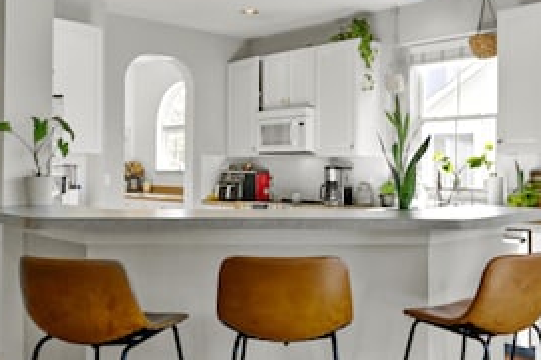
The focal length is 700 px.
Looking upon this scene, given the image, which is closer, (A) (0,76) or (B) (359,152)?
(A) (0,76)

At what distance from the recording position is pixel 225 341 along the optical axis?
2617 mm

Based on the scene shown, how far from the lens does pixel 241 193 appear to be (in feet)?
23.0

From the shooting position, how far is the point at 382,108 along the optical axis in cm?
596

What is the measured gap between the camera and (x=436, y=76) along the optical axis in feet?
18.8

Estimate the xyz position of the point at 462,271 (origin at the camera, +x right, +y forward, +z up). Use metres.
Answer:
(0.76, 2.72, -0.36)

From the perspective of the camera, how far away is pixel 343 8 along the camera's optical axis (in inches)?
237

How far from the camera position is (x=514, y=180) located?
16.5 feet

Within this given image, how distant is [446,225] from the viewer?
96.4 inches

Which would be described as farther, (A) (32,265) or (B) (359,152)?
(B) (359,152)

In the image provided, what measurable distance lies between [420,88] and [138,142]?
4.50 meters

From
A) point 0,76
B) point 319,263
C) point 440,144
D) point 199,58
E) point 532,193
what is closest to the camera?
point 319,263

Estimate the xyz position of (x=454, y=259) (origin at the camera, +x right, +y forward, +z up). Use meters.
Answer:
(0.71, 2.67, -0.31)

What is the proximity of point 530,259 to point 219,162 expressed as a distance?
17.2 feet

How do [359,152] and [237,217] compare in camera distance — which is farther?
[359,152]

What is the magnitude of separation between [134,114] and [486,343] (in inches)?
296

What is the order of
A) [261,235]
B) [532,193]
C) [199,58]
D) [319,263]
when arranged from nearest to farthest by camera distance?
1. [319,263]
2. [261,235]
3. [532,193]
4. [199,58]

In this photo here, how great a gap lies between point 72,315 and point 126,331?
168 millimetres

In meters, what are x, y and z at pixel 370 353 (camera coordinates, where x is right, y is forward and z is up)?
(0.38, 2.63, -0.64)

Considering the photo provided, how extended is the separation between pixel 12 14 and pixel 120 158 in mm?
3185

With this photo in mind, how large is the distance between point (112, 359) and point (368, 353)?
0.95m

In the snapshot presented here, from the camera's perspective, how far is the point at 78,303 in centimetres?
218

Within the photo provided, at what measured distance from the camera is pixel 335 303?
2.17 m
